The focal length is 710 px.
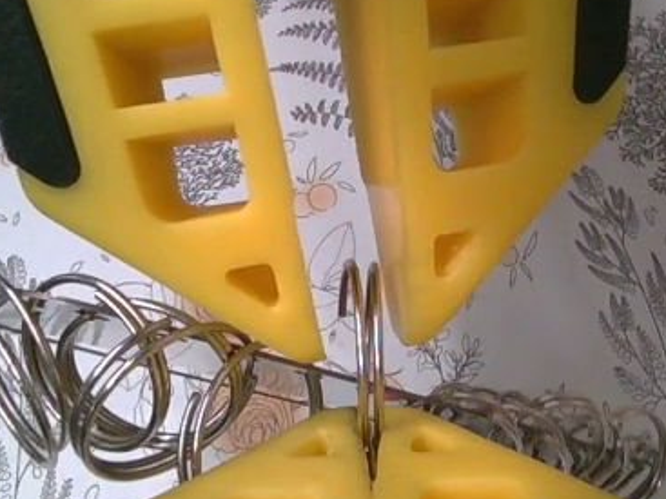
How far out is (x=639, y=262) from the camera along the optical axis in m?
0.240

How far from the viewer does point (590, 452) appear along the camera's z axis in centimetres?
21.3

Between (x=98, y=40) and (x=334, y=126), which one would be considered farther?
(x=334, y=126)

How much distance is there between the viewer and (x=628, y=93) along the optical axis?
0.266m

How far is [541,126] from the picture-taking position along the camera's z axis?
77mm

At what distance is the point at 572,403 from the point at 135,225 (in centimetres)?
17.8

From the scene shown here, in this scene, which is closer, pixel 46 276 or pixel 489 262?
pixel 489 262

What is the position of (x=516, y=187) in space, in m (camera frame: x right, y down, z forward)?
(0.021, -0.007, 0.080)

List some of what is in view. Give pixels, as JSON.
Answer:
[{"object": "thin silver wire keyring", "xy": [363, 294]}]

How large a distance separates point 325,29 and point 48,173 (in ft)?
0.733

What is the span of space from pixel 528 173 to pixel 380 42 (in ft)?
0.074

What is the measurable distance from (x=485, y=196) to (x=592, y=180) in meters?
0.189

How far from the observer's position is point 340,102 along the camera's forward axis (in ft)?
0.874

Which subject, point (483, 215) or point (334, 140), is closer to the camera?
point (483, 215)

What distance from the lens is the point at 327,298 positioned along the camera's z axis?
0.780 feet

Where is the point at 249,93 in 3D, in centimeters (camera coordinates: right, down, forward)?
(-0.8, -1.6, 7.0)

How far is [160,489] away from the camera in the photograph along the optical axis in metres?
0.216

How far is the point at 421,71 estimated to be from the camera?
2.87 inches
